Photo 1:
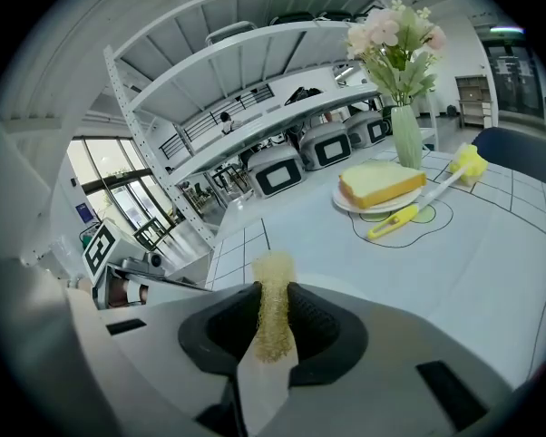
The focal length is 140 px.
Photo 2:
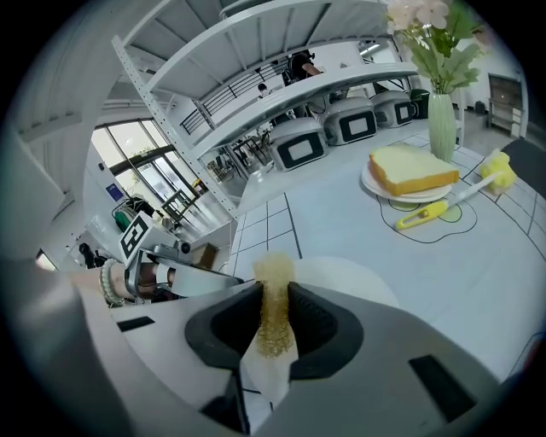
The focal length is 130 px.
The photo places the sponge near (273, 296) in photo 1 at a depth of 10.3 centimetres.
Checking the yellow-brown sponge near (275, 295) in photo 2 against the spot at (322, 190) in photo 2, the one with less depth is the yellow-brown sponge near (275, 295) in photo 2.
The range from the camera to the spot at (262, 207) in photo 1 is 73.4 centimetres.
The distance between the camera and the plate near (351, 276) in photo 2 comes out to 11.1 centimetres.
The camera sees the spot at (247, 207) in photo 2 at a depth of 63.6 centimetres.
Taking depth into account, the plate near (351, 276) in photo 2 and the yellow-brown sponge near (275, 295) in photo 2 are 7.6 centimetres apart.
